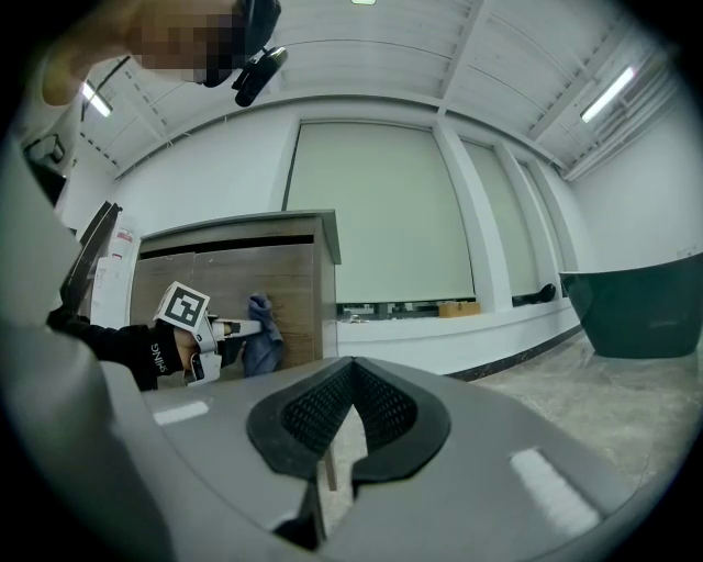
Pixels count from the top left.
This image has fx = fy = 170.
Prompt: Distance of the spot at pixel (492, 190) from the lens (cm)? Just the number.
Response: 136.5

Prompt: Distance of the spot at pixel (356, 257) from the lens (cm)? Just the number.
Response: 111.9

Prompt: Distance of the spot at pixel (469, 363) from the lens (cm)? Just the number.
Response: 84.3

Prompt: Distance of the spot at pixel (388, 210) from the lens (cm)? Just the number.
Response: 121.2

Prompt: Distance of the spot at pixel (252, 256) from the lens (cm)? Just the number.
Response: 36.3

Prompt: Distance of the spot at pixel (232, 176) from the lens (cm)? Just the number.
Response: 104.2

